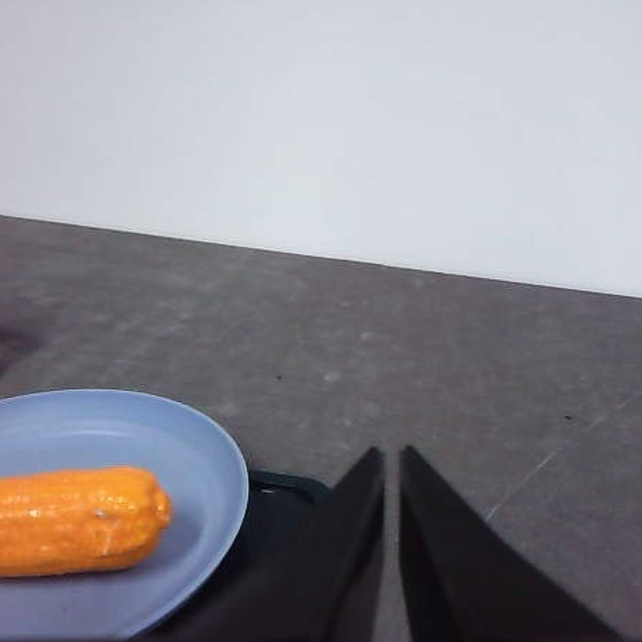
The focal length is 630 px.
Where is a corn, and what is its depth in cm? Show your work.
Location: (38, 522)
Edge pixels: (45, 472), (51, 574)
Size in the image = √((51 − 45)² + (574 − 472)²) = 102 px
True size ≈ 4.5 cm
Distance from the camera = focal length × true size / size in the image = 630 × 4.5 / 102 = 27.8 cm
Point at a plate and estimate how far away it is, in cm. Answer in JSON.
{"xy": [137, 435], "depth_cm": 39.0}
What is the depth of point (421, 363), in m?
0.549
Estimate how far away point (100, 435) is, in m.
0.390
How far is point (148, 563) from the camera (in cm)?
31.5
